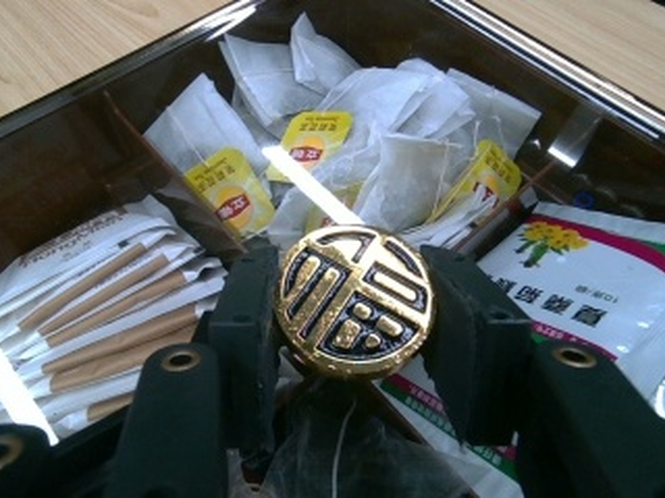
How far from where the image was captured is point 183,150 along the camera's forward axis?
0.168m

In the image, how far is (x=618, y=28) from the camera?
28.6 centimetres

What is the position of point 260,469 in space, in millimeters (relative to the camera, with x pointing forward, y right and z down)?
(104, -17, 51)

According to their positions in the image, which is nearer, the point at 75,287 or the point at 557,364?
the point at 557,364

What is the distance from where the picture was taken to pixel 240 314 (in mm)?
71

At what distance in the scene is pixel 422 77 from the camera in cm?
16.7

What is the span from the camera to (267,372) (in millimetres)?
75

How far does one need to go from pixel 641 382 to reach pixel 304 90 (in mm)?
147

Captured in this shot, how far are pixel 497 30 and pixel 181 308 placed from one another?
14.9 cm

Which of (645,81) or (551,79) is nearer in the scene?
(551,79)

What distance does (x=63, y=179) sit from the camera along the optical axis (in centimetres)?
16.6

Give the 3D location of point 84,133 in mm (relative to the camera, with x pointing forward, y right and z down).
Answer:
(160, -91, -42)

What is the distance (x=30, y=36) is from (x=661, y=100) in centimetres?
36.2

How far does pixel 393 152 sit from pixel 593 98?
0.226 feet

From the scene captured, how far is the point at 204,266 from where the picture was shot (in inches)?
5.62

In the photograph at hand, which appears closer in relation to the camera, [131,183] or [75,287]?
[75,287]

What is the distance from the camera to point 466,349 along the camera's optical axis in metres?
0.074

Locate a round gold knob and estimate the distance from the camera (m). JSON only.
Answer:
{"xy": [354, 301], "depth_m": 0.083}
